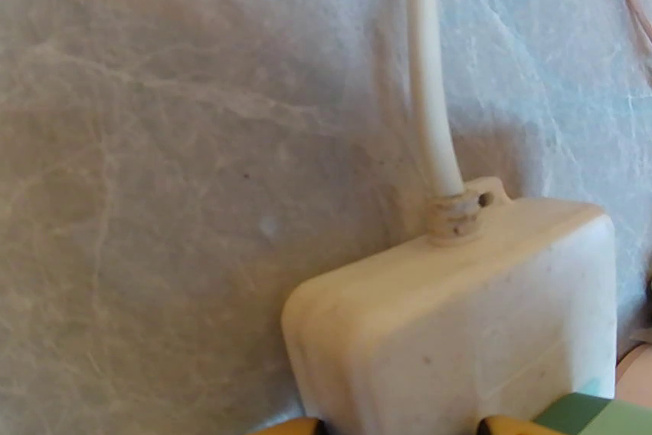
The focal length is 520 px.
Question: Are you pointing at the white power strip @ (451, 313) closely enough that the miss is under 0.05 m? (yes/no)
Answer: yes

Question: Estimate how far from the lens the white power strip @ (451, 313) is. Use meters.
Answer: 0.087

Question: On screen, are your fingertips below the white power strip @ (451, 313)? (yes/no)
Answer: yes

